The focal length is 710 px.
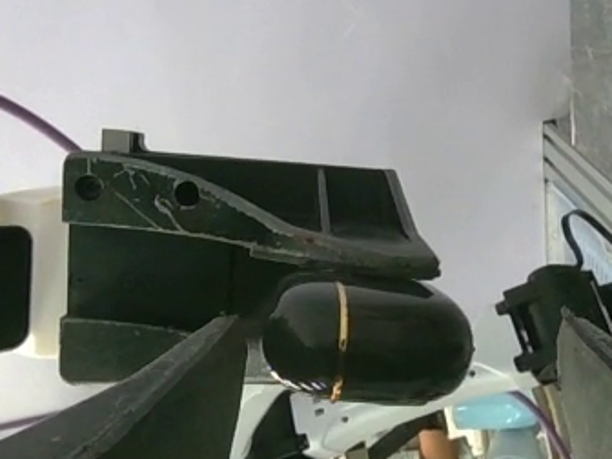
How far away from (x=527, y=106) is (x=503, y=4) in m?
0.122

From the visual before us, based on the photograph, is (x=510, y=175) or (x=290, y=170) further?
(x=510, y=175)

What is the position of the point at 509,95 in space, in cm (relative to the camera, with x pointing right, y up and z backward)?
(23.0, 15.2, -78.2)

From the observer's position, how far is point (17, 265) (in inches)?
9.67

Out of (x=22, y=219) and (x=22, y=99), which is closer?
(x=22, y=219)

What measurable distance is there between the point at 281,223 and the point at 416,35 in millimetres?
603

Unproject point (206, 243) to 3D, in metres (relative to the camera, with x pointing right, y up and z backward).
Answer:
(-0.031, -0.004, -0.235)

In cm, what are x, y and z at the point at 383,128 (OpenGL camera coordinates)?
(8.8, 11.3, -79.1)

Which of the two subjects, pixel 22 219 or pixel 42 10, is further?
pixel 42 10

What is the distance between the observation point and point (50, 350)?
0.812 feet

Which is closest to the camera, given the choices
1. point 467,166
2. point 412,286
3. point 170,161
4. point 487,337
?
point 412,286

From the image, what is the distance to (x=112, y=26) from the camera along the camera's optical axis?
2.359 feet

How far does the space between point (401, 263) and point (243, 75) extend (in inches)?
24.28

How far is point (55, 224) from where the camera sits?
24.8 centimetres

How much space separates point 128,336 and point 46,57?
57.4 cm

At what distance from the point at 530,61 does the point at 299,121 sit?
0.265 m

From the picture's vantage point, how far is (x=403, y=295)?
0.486 ft

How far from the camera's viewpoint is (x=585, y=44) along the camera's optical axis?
0.645 meters

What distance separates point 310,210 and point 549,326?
1.164 feet

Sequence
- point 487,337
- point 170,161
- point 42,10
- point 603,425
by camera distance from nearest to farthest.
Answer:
1. point 603,425
2. point 170,161
3. point 487,337
4. point 42,10

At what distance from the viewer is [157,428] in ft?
0.318

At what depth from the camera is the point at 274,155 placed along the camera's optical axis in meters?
0.796

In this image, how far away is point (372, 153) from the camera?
80.4cm
